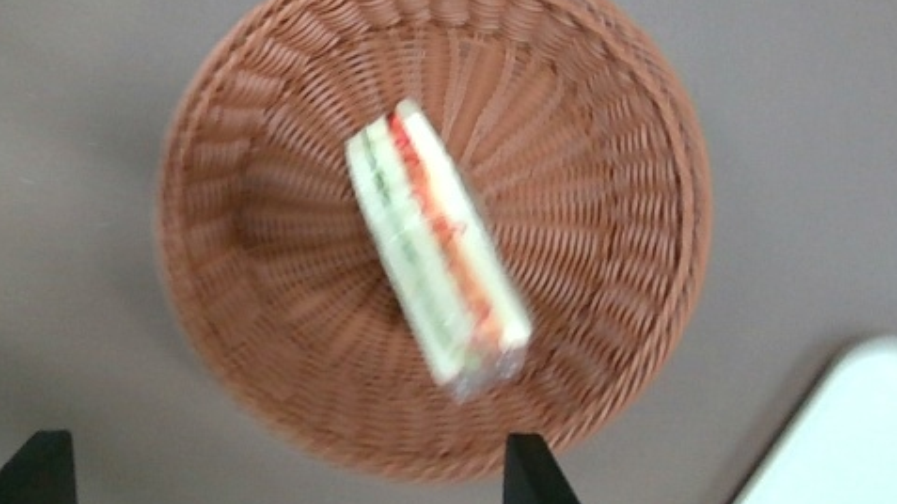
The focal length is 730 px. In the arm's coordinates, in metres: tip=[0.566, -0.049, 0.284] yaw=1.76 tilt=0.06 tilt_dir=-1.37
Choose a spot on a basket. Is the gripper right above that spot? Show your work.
Basket: at (252, 143)
Going straight down, the gripper lands at: (355, 220)
Gap right in the image ≈ -0.060 m
Gap up in the image ≈ 0.046 m
Image right, in the arm's axes = (cos(yaw), sin(yaw)) = (cos(1.76), sin(1.76)) = (-0.188, 0.982)
Image up, in the arm's axes = (-sin(yaw), cos(yaw)) = (-0.982, -0.188)
Move = gap right · image right + gap up · image up = -0.060 · (-0.188, 0.982) + 0.046 · (-0.982, -0.188) = (-0.034, -0.068) m
New position = tip + move = (0.566, -0.049) + (-0.034, -0.068) = (0.532, -0.117) m
Distance to move = √((-0.034)² + (-0.068)²) = 0.076 m
Lined up (within 0.02 m)? 0.076 ≥ 0.02, so no
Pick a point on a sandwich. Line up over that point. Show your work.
Sandwich: at (437, 245)
Going straight down, the gripper lands at: (355, 220)
Gap right in the image ≈ 0.043 m
Gap up in the image ≈ 0.004 m
Image right, in the arm's axes = (cos(yaw), sin(yaw)) = (cos(1.76), sin(1.76)) = (-0.188, 0.982)
Image up, in the arm's axes = (-sin(yaw), cos(yaw)) = (-0.982, -0.188)
Move = gap right · image right + gap up · image up = 0.043 · (-0.188, 0.982) + 0.004 · (-0.982, -0.188) = (-0.012, 0.041) m
New position = tip + move = (0.566, -0.049) + (-0.012, 0.041) = (0.554, -0.008) m
Distance to move = √((-0.012)² + 0.041²) = 0.043 m
Lined up already (within 0.02 m)? 0.043 ≥ 0.02, so no
